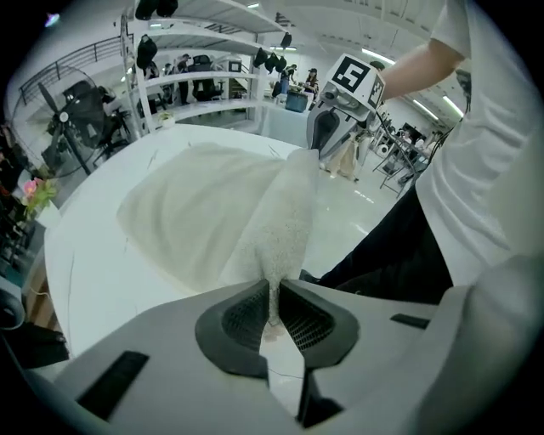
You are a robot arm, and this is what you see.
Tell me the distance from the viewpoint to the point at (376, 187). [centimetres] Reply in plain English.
From where the picture was taken, the point at (376, 187) is about 194.9 centimetres away.

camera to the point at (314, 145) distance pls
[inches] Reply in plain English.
The camera is separated from the point at (314, 145) by 9.4 inches.

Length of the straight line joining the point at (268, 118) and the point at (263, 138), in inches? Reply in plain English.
The Euclidean distance from the point at (268, 118) to the point at (263, 138) measures 53.3 inches.

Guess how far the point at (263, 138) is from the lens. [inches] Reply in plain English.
The estimated depth of the point at (263, 138) from the camera is 15.5 inches.

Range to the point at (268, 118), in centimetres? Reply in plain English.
The point at (268, 118) is at a depth of 135.2 centimetres.

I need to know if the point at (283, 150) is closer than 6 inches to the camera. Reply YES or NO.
NO.

